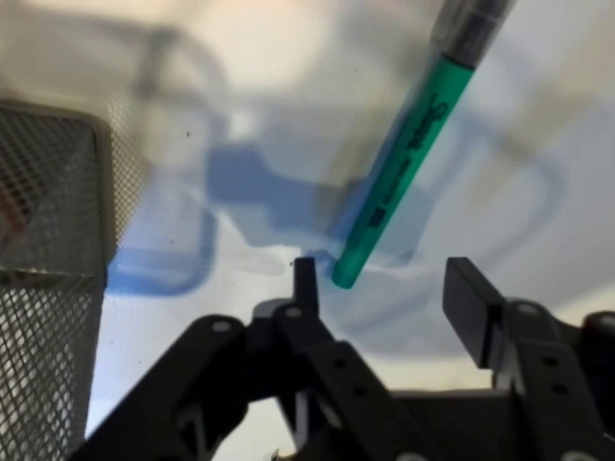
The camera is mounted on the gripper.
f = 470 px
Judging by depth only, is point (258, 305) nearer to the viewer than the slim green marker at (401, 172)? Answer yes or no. no
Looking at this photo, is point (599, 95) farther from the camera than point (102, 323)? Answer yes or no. no
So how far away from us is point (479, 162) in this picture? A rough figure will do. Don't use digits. sixteen centimetres
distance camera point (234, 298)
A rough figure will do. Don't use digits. nineteen centimetres
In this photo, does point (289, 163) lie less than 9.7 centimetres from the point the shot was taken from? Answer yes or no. no
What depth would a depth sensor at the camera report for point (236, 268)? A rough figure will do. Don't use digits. eighteen centimetres
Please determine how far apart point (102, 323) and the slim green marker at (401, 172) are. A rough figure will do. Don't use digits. thirteen centimetres
